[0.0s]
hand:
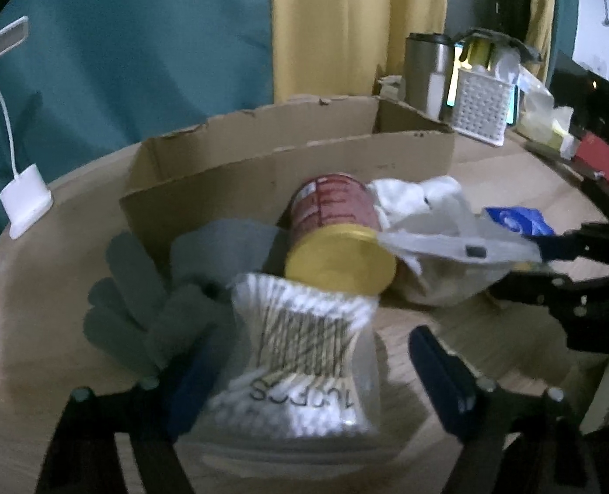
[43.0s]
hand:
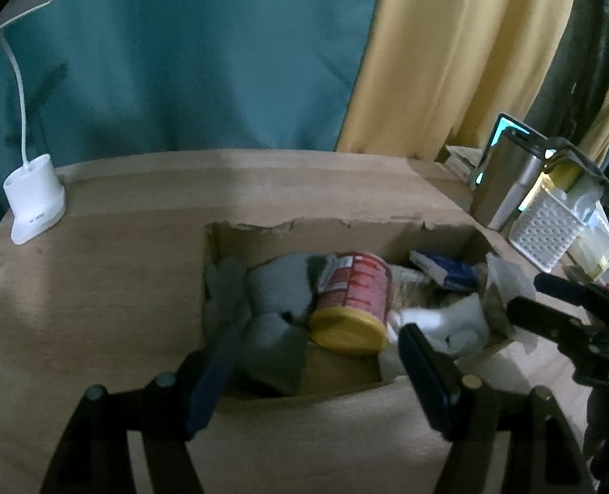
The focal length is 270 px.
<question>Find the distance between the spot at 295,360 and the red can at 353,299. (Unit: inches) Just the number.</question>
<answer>2.1</answer>
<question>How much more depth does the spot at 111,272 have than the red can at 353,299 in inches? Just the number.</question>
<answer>1.9</answer>
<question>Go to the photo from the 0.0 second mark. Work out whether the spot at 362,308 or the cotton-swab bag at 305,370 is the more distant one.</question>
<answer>spot at 362,308</answer>
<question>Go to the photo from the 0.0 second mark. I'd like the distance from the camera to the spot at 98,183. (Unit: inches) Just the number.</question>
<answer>12.6</answer>
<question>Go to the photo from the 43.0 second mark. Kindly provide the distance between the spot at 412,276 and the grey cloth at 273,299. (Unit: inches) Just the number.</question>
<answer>4.8</answer>
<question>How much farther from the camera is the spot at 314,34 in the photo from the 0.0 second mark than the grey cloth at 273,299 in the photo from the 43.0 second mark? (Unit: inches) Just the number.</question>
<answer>8.7</answer>
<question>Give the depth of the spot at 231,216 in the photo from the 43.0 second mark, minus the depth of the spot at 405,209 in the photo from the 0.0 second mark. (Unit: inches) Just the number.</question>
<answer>5.0</answer>
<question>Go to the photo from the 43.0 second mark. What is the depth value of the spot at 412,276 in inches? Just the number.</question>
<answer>8.6</answer>
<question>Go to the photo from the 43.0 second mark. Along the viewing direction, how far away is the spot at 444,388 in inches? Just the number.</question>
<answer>2.6</answer>
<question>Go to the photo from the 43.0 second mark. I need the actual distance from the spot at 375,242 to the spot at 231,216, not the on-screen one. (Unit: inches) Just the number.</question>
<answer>6.6</answer>
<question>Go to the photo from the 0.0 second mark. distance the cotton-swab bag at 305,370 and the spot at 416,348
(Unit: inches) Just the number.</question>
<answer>1.8</answer>
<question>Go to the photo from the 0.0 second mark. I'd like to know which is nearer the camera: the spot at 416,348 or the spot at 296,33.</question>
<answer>spot at 416,348</answer>
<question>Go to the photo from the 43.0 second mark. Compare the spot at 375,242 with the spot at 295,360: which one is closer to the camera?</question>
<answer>spot at 295,360</answer>
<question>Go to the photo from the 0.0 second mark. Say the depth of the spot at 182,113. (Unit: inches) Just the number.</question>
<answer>17.0</answer>
